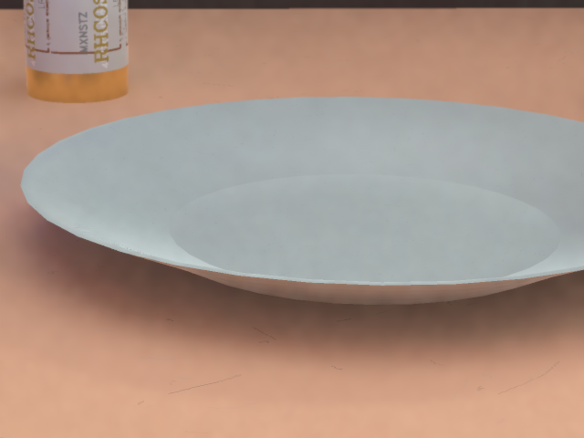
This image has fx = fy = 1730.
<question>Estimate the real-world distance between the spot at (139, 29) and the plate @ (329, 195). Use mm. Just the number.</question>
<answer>389</answer>
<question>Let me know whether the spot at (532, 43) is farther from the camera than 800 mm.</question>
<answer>yes</answer>
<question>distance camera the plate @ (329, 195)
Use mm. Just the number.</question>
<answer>700</answer>
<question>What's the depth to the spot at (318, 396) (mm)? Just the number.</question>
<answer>511</answer>
